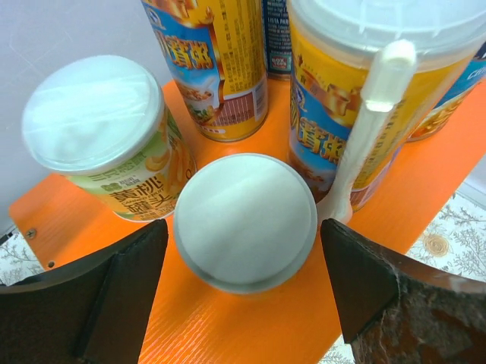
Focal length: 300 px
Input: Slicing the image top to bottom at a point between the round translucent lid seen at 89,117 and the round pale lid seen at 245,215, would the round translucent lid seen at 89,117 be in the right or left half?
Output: left
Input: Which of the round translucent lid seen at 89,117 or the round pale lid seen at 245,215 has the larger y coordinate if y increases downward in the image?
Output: the round pale lid
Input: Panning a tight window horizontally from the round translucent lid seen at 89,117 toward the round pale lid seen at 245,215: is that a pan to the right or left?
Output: right
